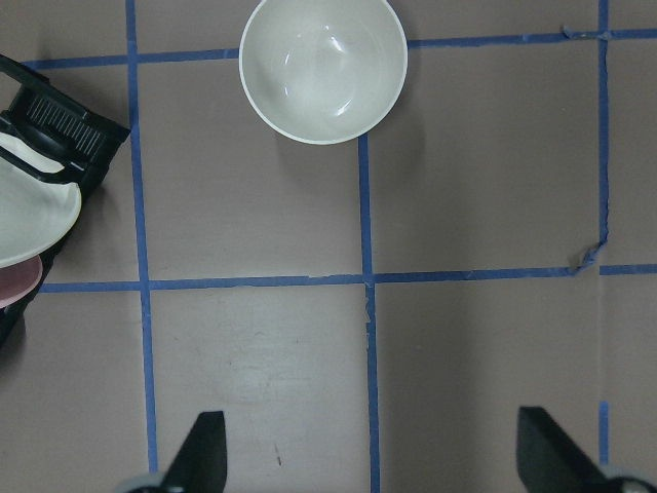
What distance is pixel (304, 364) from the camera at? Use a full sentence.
Pixel (304, 364) has a depth from the camera of 50.9 centimetres.
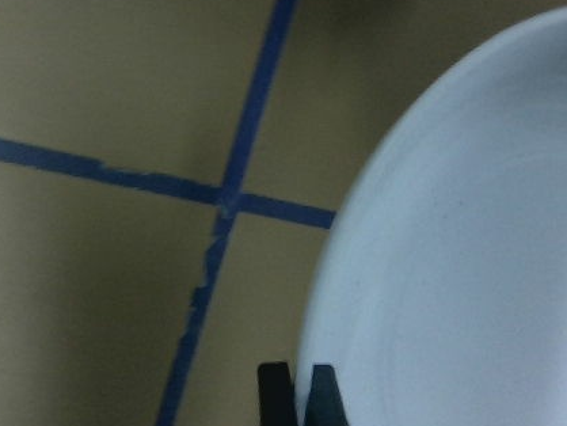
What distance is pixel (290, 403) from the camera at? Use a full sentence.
Pixel (290, 403) has a depth from the camera of 13.9 centimetres.
